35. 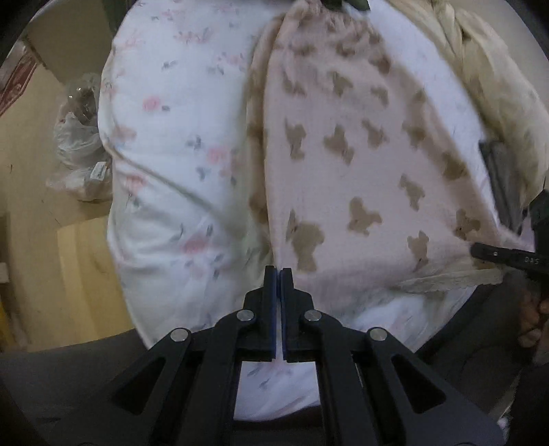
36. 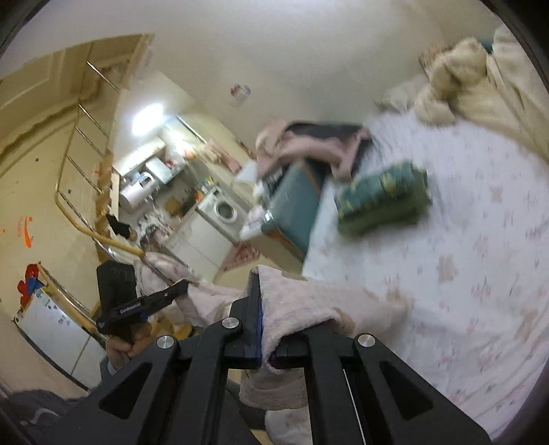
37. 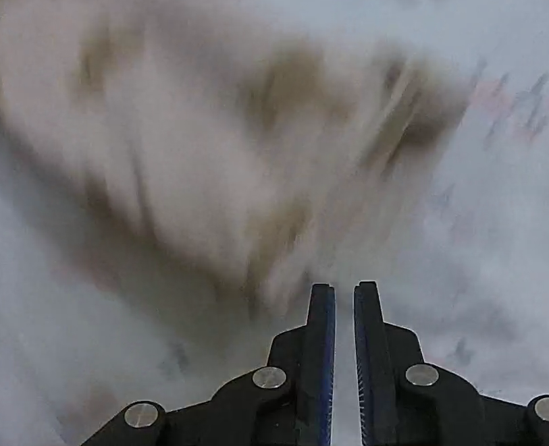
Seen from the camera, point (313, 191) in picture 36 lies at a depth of thirty-eight inches.
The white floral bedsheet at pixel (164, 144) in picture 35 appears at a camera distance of five inches.
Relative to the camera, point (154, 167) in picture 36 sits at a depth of one hundred one inches.
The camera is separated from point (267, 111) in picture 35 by six inches.
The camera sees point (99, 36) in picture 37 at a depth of nine inches.
